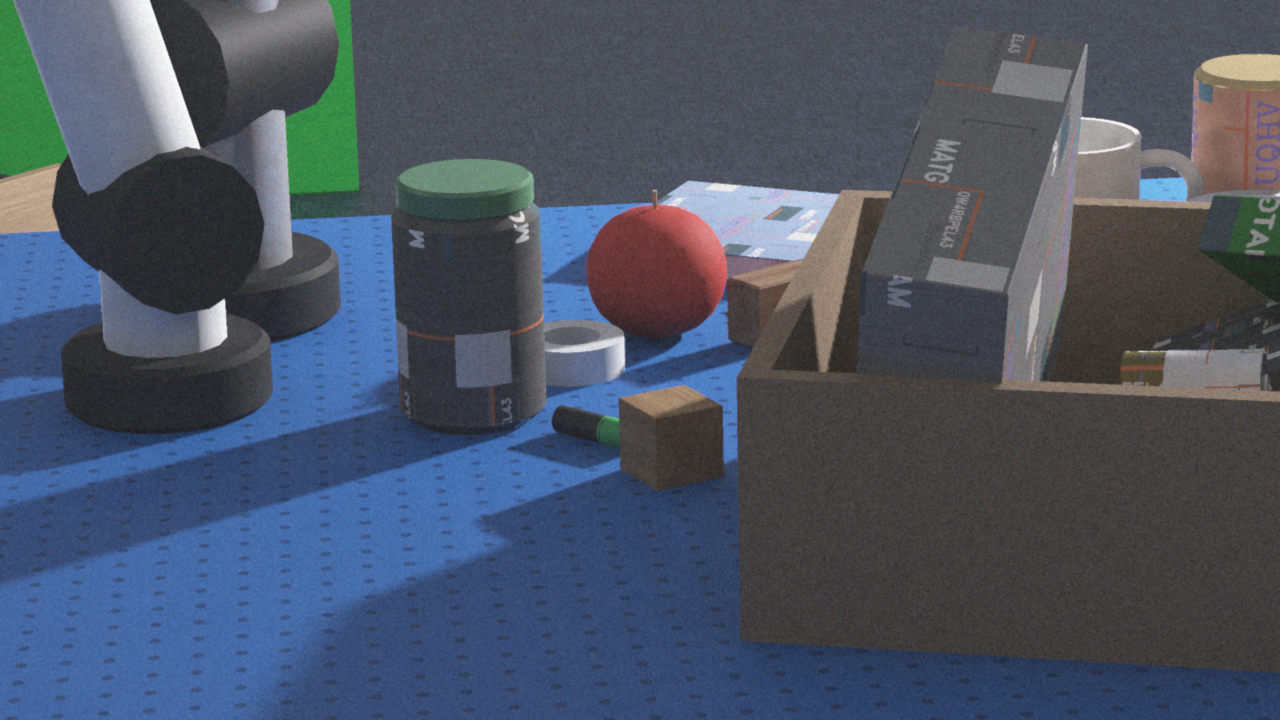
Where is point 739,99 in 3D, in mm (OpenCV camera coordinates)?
(146, -382, 5177)

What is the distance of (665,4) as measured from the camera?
5.801 metres

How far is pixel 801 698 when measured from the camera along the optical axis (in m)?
1.470

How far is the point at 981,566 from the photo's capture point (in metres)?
1.494

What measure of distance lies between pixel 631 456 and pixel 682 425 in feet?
0.118

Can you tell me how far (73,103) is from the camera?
5.792ft

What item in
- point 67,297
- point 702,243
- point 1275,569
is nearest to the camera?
point 1275,569

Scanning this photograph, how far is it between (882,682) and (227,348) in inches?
19.13

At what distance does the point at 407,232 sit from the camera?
1768 millimetres

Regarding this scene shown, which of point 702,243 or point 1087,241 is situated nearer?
point 1087,241

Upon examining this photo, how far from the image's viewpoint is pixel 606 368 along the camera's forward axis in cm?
186.9

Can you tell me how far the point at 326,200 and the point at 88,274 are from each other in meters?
2.623

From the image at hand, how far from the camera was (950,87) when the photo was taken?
5.166ft

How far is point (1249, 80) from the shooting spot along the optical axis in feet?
6.590

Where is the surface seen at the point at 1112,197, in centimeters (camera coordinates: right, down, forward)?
(26.8, -9.2, 200.7)

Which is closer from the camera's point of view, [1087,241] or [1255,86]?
[1087,241]

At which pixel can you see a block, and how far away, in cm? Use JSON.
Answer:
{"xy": [671, 437], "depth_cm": 170.5}

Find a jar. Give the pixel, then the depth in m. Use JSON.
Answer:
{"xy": [468, 296], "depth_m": 1.766}

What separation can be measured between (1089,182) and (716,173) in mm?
2795
